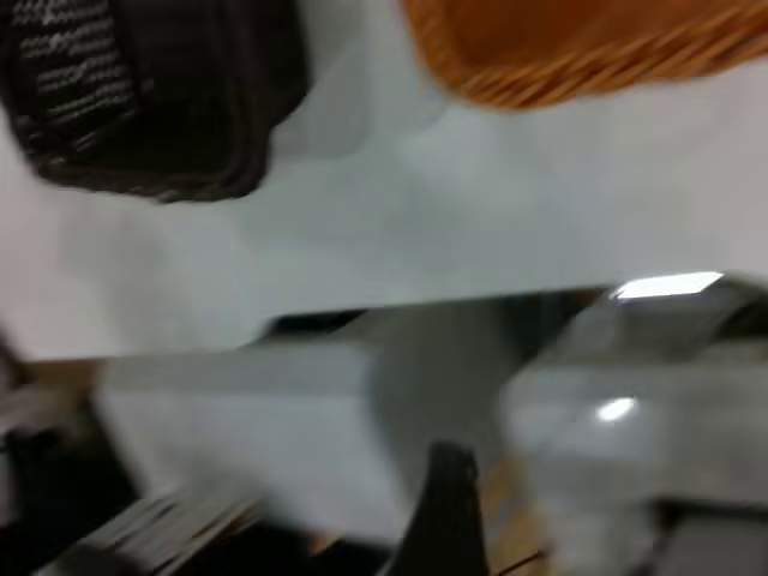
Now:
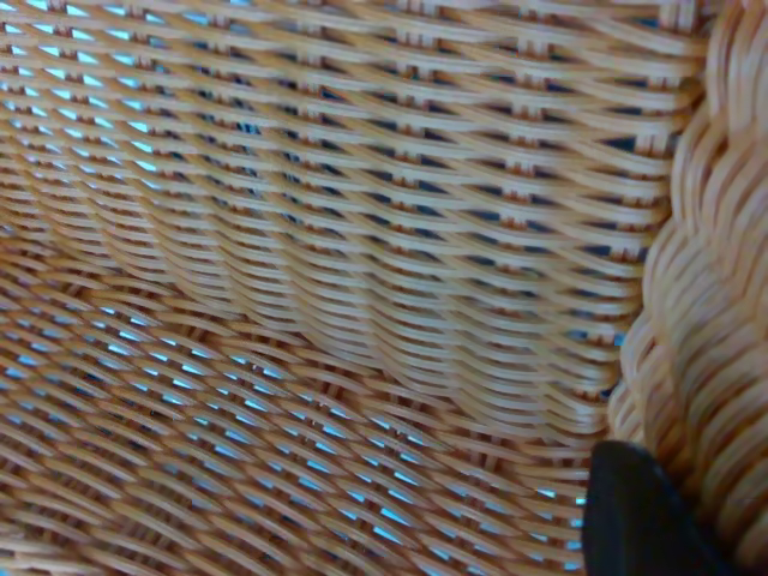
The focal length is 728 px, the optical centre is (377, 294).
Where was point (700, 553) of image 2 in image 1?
on the gripper
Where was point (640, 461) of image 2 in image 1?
on the gripper
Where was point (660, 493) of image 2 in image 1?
on the gripper
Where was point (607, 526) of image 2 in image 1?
on the gripper
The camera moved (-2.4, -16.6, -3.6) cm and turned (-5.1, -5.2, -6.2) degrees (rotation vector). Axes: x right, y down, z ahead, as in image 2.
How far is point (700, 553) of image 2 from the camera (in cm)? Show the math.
Match in image 1: it moves with the camera, so can't triangulate
Depth by eye ~ 8.9 cm
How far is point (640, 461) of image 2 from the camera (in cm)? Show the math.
Match in image 1: it moves with the camera, so can't triangulate
Depth by eye ~ 11.5 cm
